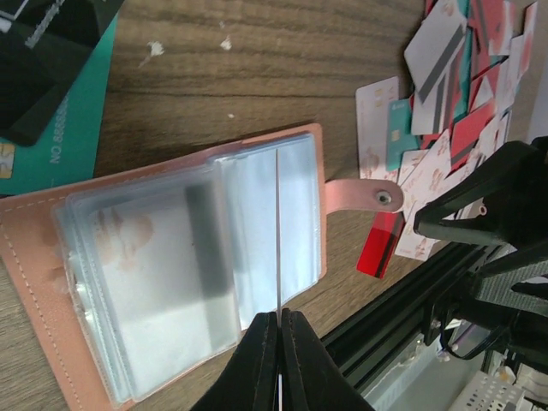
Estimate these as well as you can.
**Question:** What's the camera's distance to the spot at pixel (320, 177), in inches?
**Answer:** It's about 8.0 in away.

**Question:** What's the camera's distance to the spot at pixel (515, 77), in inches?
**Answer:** It's about 17.5 in away.

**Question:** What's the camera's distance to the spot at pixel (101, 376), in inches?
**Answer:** It's about 5.3 in away.

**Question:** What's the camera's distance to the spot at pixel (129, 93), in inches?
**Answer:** It's about 4.9 in away.

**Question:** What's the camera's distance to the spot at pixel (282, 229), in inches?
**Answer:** It's about 7.3 in away.

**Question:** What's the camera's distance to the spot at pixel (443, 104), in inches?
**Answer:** It's about 11.7 in away.

